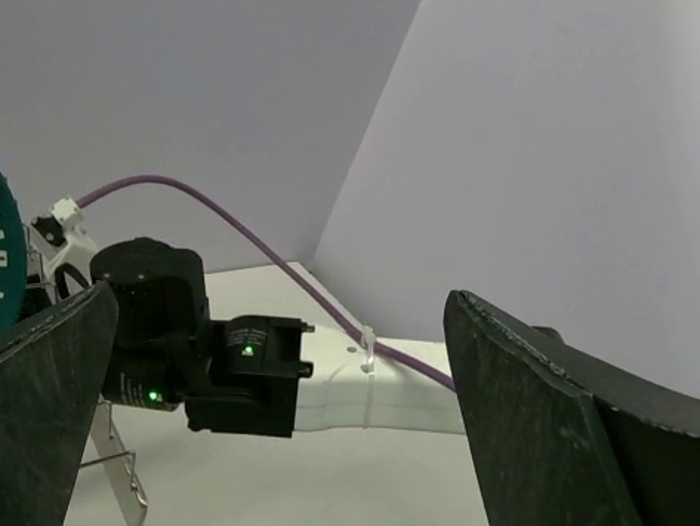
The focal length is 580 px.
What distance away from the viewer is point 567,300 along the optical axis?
89.3 cm

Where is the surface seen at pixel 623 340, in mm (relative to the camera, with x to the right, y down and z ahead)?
(381, 106, 846)

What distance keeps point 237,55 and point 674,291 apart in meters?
0.677

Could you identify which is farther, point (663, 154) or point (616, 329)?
point (616, 329)

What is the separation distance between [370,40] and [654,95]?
1.452 ft

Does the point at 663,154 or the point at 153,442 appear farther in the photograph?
the point at 663,154

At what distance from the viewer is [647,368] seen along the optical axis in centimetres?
83.0

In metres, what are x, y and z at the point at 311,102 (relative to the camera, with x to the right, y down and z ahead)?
(-0.066, -0.271, 0.969)

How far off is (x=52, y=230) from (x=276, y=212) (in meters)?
0.669

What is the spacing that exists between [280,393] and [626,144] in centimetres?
64.7

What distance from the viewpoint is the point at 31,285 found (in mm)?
387

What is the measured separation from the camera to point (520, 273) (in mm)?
938

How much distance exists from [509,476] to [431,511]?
30.14 inches

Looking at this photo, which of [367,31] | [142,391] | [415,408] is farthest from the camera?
[367,31]

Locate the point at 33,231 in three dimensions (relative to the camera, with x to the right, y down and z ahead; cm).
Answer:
(-24.2, -2.3, 42.1)

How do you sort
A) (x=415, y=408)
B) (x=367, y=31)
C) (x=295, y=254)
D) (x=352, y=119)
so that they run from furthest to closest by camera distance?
(x=295, y=254) > (x=352, y=119) > (x=367, y=31) > (x=415, y=408)

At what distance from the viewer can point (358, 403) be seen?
1.349 ft

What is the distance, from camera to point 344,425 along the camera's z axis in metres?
0.416

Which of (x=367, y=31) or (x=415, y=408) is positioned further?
(x=367, y=31)

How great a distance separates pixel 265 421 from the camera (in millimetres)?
396

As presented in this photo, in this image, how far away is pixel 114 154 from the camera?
2.553 ft

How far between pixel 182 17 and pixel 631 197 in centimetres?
65.1

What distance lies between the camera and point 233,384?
392mm
